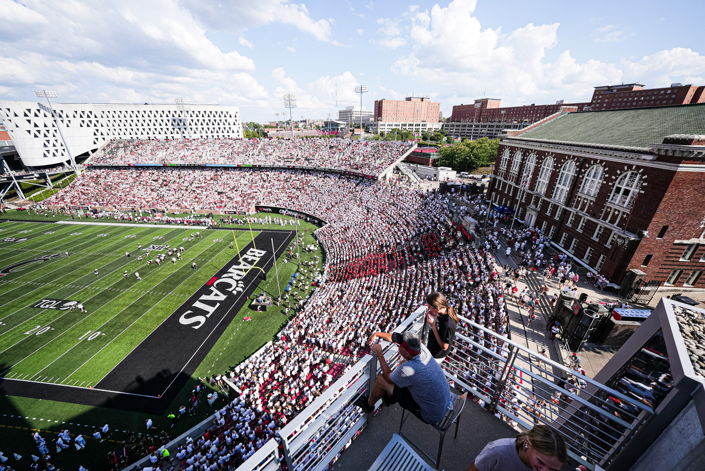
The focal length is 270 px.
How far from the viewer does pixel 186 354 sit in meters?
18.7

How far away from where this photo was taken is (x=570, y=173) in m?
25.1

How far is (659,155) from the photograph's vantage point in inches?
680

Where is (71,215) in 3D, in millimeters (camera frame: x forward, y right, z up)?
(46125, -48604, 3453)

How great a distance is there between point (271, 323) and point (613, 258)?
26.6 meters

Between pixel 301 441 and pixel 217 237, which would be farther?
pixel 217 237

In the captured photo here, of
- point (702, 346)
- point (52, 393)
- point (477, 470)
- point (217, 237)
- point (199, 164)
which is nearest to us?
point (477, 470)

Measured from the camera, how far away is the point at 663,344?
3750mm

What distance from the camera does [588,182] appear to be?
75.6 ft

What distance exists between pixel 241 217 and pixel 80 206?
3175cm

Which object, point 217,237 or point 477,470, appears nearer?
point 477,470

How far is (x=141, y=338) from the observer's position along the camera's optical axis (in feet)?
66.2

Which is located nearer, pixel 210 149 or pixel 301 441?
pixel 301 441

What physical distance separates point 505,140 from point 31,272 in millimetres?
58412

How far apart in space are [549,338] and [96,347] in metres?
30.2

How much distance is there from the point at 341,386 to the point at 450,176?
53502mm

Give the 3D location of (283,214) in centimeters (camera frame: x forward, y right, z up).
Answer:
(4628, -1192, 356)

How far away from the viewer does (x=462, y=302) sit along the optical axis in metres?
16.5

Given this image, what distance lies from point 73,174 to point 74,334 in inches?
2413

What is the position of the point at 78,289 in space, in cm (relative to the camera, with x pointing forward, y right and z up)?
(2595, -2670, -527)

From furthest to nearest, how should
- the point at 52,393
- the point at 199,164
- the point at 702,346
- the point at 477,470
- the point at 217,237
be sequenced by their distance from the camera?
the point at 199,164 → the point at 217,237 → the point at 52,393 → the point at 702,346 → the point at 477,470

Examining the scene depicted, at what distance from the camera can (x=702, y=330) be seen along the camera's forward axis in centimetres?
364

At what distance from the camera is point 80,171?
2354 inches
